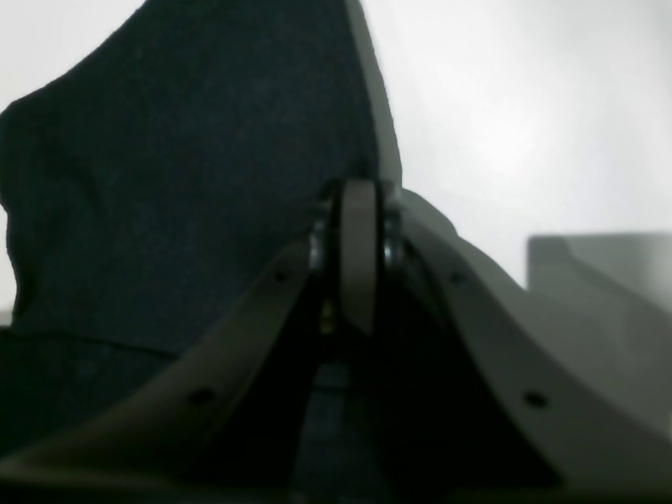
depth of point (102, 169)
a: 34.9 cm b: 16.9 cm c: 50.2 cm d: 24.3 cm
b: 16.9 cm
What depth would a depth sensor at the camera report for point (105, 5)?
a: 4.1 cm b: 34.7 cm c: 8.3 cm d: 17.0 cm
d: 17.0 cm
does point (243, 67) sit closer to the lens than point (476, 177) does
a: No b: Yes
a: No
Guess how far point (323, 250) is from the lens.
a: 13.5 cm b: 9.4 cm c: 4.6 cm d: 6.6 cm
b: 9.4 cm
